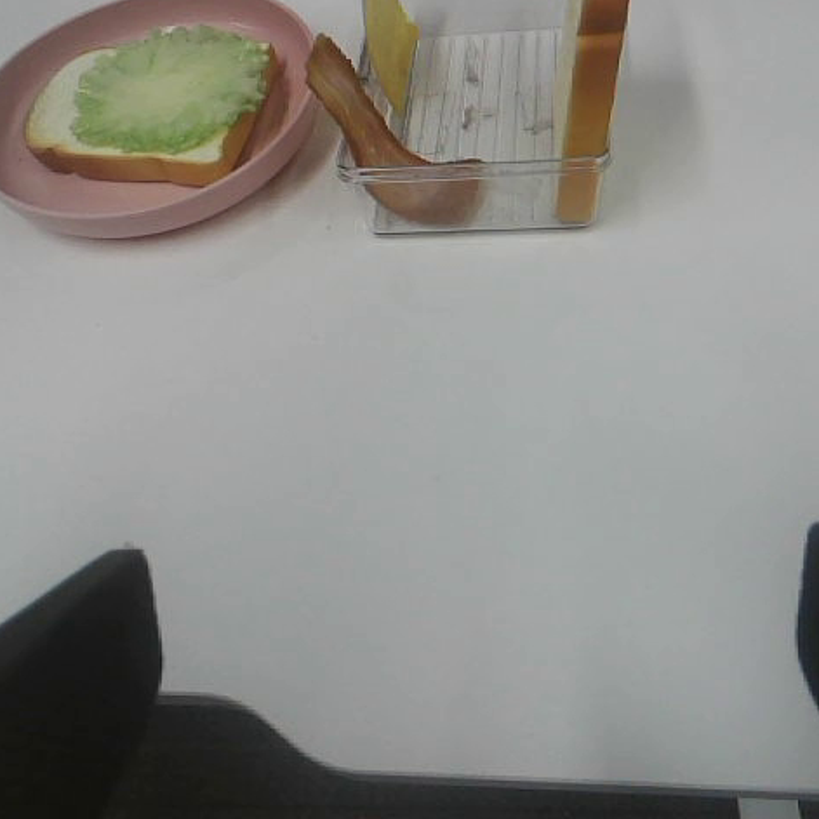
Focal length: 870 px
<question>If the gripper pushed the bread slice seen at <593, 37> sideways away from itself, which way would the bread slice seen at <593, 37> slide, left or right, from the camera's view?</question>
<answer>Right.</answer>
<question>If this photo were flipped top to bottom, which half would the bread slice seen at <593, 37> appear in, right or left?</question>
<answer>Right.</answer>
